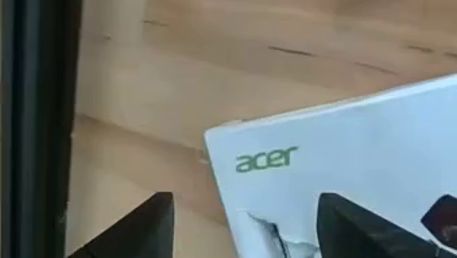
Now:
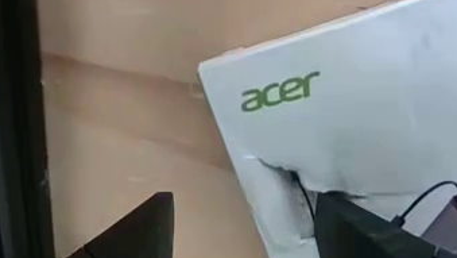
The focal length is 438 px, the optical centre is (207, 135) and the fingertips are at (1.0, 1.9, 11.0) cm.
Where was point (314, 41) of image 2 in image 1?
[296, 123]
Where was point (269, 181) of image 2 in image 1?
[254, 230]
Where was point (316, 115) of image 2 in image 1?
[293, 180]
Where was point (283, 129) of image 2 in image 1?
[268, 189]
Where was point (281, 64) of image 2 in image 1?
[268, 138]
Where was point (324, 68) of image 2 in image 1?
[301, 144]
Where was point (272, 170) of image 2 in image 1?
[257, 222]
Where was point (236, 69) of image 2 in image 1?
[234, 138]
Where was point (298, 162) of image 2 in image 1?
[277, 217]
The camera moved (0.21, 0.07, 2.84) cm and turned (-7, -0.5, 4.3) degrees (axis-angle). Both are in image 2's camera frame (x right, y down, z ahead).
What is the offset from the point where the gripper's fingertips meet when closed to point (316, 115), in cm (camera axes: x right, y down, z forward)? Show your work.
Match in image 1: (293, 180)
Lens distortion: small
With the camera's turn undone = (293, 180) rotated by (7, 0.5, -4.3) degrees = (298, 120)
Disparity in x = 298 - 316 = -18 px
Pixels from centre = 298 - 207 = 91 px
Depth = (focal length * move right - pixels from centre * move ahead) / disparity = (438 * 0.21 - 91 * 2.84) / (-18) = (91.98 - 258.44) / (-18) = -166.46 / (-18) = 9.2 cm
Right of the camera = (x - centre x) * depth / focal length = (316 - 207) * 9.2 / 438 = 2.3 cm
Down from the camera = (y - centre y) * depth / focal length = (115 - 135) * 9.2 / 438 = -0.4 cm
From the fingertips = (right, down, depth) - fingertips = (2.3, -0.4, 9.2) - (1.0, 1.9, 11.0) = (1.3, -2.3, -1.8) cm
Between the fingers? no
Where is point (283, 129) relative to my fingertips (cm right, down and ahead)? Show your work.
Match in image 1: (268, 189)
Lens distortion: small
With the camera's turn undone = (268, 189) rotated by (7, 0.5, -4.3) degrees = (273, 130)
Disparity in x = 273 - 283 = -10 px
Pixels from centre = 273 - 207 = 66 px
Depth = (focal length * move right - pixels from centre * move ahead) / disparity = (438 * 0.21 - 66 * 2.84) / (-10) = (91.98 - 187.44) / (-10) = -95.46 / (-10) = 9.5 cm
Right of the camera = (x - centre x) * depth / focal length = (283 - 207) * 9.5 / 438 = 1.6 cm
Down from the camera = (y - centre y) * depth / focal length = (129 - 135) * 9.5 / 438 = -0.1 cm
From the fingertips = (right, down, depth) - fingertips = (1.6, -0.1, 9.5) - (1.0, 1.9, 11.0) = (0.6, -2.0, -1.5) cm
Between the fingers? no
